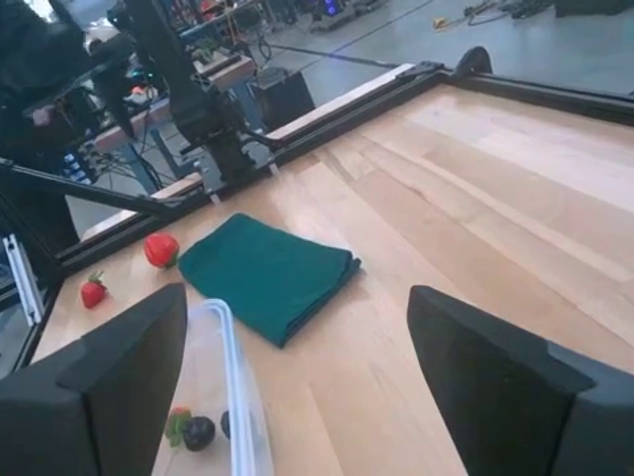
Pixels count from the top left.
| the dark berry at (x=200, y=429) lateral offset from the gripper axis (metres; positive means right) | -0.058 |
| Fingers up or down in cam image for the dark berry at (x=200, y=429) | down |
| the dark berry at (x=200, y=429) ahead of fingertips along the gripper's axis (metres) | 0.144 |
